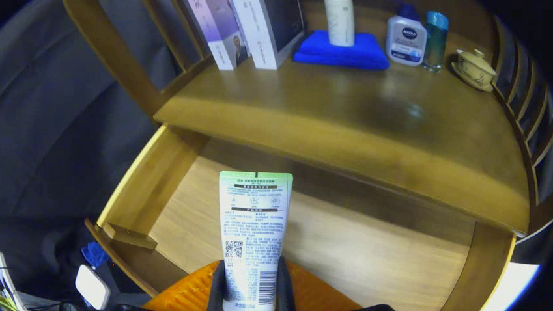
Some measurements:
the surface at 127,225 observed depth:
0.232 m
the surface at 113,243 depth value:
0.175 m
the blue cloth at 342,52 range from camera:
0.267 m
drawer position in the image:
356,242
